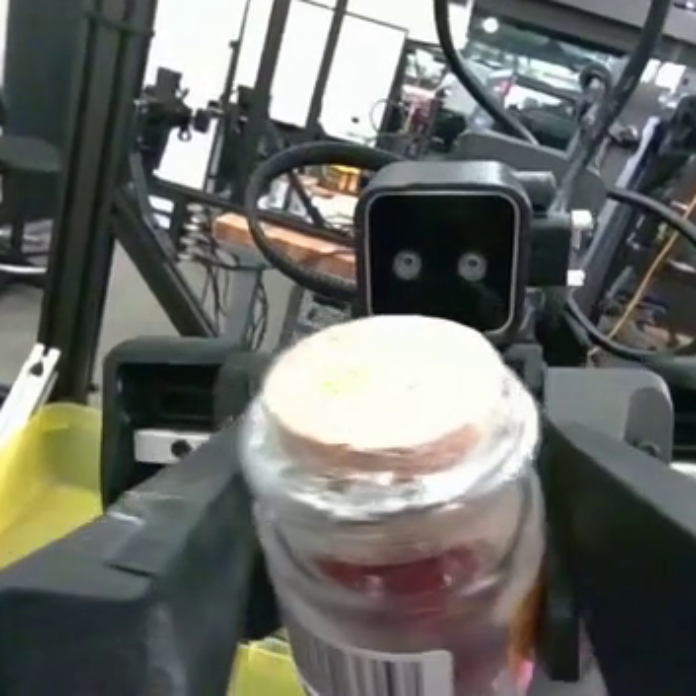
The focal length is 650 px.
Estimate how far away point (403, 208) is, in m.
0.170
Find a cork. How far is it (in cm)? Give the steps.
Pixel: (383, 391)
Endpoints: (263, 398), (501, 398)
Span in pixels = 501 - 263 = 238 px
Physical span: about 3.0 cm
Distance from the camera = focal length * physical span / span in pixels = 650 * 3.0 / 238 = 8.2 cm
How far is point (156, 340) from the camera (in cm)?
18.2
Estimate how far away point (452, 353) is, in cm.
8.6
